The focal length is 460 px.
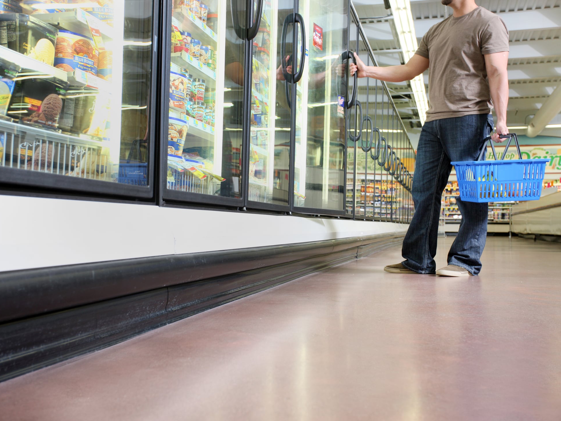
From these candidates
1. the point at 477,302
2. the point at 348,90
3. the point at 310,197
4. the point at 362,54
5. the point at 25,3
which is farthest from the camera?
the point at 362,54

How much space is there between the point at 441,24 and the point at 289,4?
936 millimetres

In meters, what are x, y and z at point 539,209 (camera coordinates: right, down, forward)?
(6.08, -0.01, 10.86)

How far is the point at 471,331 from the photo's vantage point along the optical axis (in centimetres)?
129

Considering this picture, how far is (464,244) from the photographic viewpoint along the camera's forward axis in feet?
8.81

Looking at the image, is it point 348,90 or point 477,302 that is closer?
point 477,302

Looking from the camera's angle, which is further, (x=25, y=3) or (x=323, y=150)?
(x=323, y=150)

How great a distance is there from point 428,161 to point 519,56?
911cm

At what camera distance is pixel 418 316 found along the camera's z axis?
1.50 meters

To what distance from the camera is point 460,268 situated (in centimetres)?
269

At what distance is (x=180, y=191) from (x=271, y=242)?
2.41 ft

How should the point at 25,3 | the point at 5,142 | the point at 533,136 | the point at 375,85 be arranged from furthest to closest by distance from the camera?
the point at 533,136
the point at 375,85
the point at 25,3
the point at 5,142

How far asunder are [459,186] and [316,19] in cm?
177

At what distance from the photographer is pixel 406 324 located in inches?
53.5

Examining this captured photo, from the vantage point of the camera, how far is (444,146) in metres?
2.68

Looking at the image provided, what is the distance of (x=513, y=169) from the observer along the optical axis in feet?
7.38

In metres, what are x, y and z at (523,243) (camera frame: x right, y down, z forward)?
(4.75, 0.64, 9.05)

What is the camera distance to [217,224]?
167 centimetres

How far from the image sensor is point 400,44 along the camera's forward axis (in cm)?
793

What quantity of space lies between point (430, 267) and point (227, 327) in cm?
185

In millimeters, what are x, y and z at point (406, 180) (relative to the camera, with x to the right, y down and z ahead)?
(3053, -718, 11184)

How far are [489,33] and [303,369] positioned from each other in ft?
7.50
